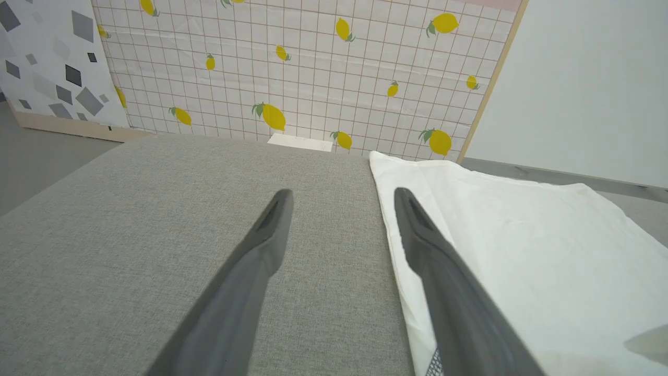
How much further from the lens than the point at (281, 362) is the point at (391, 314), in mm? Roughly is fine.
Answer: 33
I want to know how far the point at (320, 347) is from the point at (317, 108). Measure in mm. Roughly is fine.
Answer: 796
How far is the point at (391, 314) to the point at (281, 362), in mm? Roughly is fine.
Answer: 87
